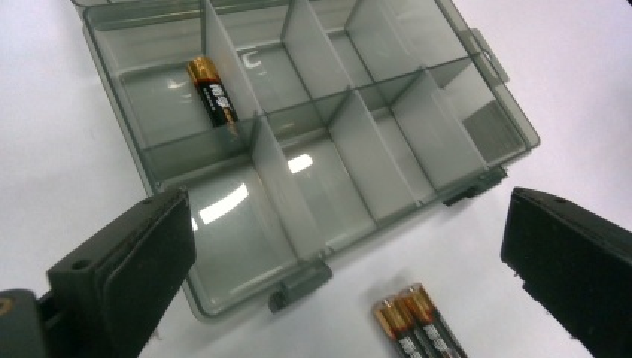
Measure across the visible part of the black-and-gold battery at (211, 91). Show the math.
True size ~ 1.2 cm
Endpoints: (201, 96), (223, 87)
Apparent size = sqrt((223 - 201)**2 + (96 - 87)**2) = 24 px
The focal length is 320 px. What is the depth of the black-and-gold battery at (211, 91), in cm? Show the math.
Depth = focal length * true size / apparent size = 320 * 1.2 / 24 = 16.0 cm
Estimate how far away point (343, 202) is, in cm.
17.9
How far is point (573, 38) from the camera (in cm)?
30.9
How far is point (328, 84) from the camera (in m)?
0.171
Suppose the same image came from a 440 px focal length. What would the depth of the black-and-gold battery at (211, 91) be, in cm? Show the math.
Depth = focal length * true size / apparent size = 440 * 1.2 / 24 = 22.0 cm
